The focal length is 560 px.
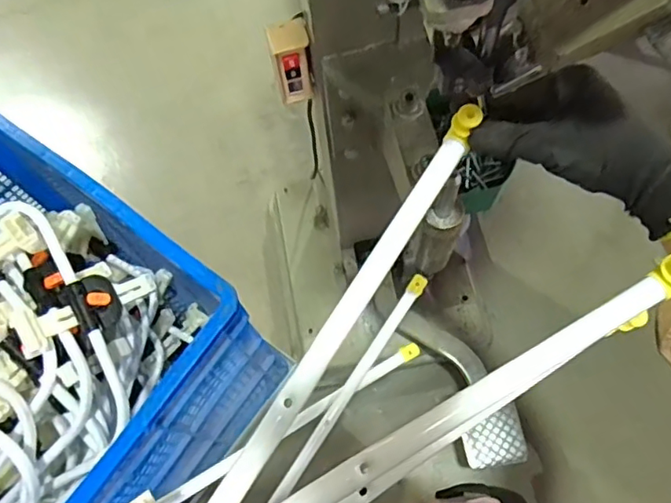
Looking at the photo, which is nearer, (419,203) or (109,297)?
(419,203)

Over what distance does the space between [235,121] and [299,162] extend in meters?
0.272

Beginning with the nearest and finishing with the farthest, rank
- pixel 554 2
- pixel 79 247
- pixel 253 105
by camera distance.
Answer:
pixel 554 2 < pixel 79 247 < pixel 253 105

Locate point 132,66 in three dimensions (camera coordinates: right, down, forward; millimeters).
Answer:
(-666, -608, 1848)

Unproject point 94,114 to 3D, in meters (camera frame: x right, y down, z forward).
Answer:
(-0.738, -0.422, 1.733)

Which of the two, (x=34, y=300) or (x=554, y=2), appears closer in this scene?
(x=554, y=2)

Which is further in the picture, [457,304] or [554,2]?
[457,304]

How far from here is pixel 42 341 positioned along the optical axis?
78.9cm

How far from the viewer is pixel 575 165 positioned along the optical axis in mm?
351

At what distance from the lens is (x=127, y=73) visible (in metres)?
1.833

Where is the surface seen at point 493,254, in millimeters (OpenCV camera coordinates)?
(421, 8, 1497)

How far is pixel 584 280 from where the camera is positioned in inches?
56.10

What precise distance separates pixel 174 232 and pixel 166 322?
37.2 cm

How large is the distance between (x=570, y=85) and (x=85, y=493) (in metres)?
0.720

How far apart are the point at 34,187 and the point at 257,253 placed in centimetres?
55.6

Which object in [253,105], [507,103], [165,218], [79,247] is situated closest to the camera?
[507,103]

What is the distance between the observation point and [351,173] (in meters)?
0.881

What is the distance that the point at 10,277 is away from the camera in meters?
0.874

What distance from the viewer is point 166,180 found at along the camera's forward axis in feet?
5.298

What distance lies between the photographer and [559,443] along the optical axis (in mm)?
1308

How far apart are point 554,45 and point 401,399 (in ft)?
3.805

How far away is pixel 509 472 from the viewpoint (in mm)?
1278

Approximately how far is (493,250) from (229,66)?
3.398 feet
